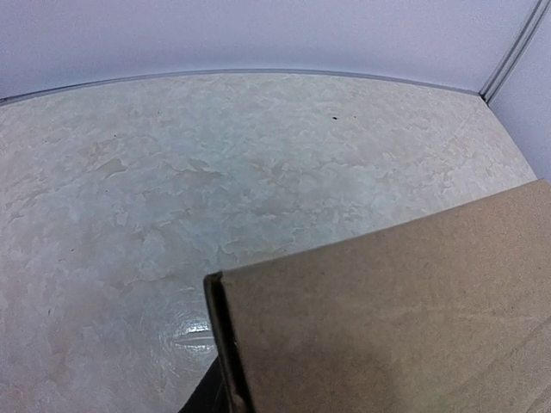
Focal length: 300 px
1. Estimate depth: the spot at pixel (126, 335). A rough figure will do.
roughly 24 cm
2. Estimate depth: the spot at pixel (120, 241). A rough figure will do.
roughly 29 cm
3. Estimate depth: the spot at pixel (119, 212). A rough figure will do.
roughly 31 cm
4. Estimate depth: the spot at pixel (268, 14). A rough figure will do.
roughly 43 cm
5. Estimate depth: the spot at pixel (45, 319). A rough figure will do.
roughly 23 cm
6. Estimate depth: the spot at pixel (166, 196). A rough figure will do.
roughly 33 cm
